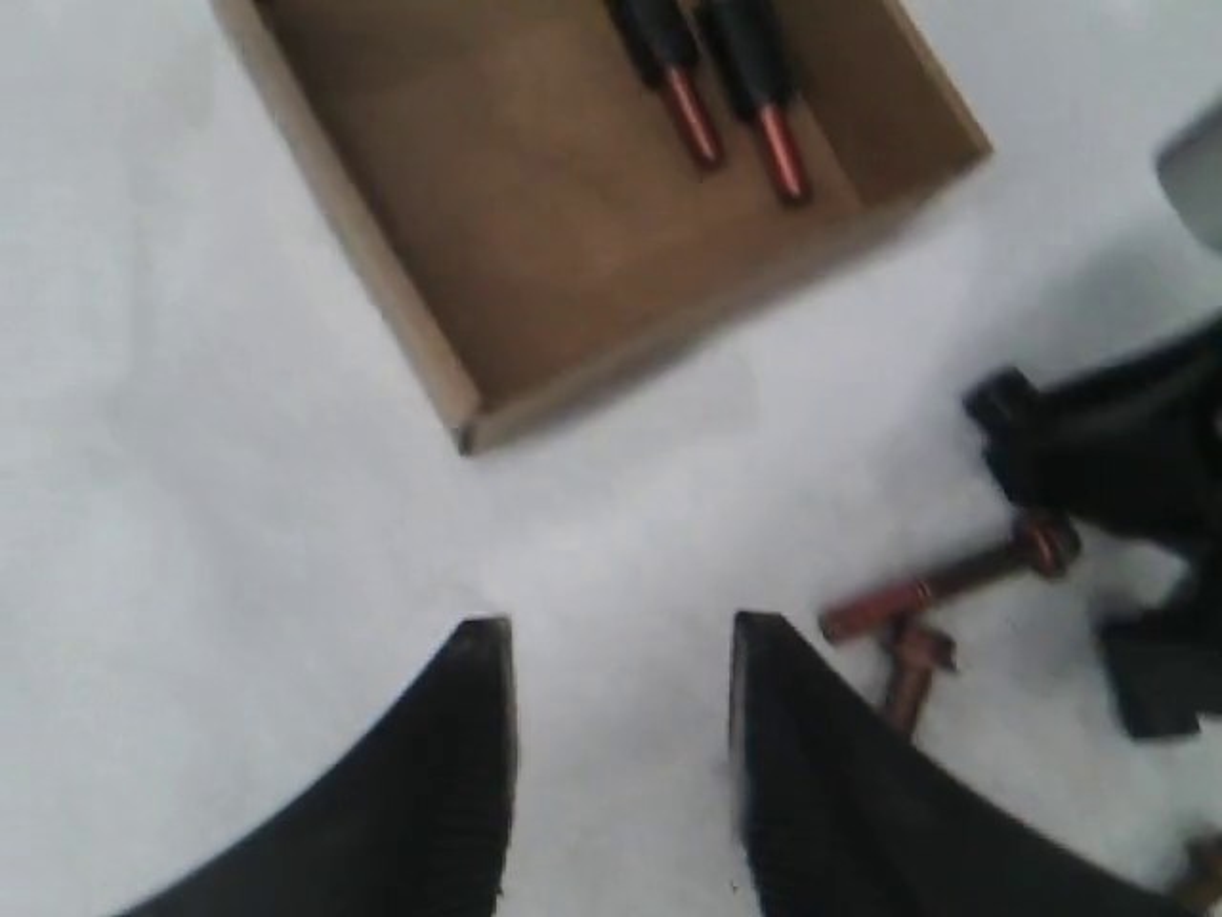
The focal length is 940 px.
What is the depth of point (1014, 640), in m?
0.253
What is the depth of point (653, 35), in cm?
24.6
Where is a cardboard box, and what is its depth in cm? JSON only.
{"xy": [520, 209], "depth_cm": 24.4}
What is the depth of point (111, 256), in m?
0.227
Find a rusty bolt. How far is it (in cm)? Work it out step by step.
Pixel: (1045, 545)
Endpoints: (840, 605), (1077, 536)
Apparent span = sqrt((1077 - 840)**2 + (605 - 536)**2) = 247 px
Actual span ~ 6.3 cm
Distance from the camera = focal length * actual span / apparent span = 940 * 6.3 / 247 = 24.0 cm
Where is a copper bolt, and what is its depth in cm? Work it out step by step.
Pixel: (680, 94)
Endpoints: (668, 68), (714, 167)
Apparent span = sqrt((714 - 668)**2 + (167 - 68)**2) = 109 px
Actual span ~ 2.8 cm
Distance from the camera = focal length * actual span / apparent span = 940 * 2.8 / 109 = 24.1 cm
